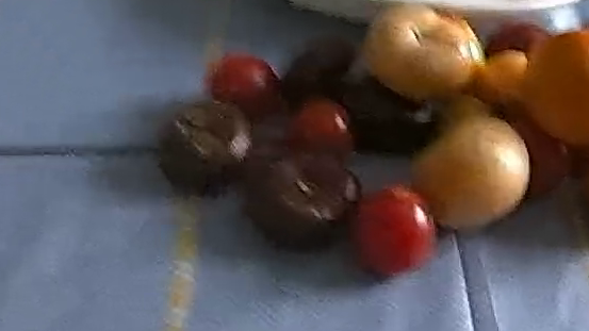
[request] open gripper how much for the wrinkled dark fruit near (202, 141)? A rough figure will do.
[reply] 0.04 m
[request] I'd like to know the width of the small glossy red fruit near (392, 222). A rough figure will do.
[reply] 0.03 m
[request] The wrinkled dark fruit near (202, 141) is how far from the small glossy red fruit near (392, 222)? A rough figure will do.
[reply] 0.08 m
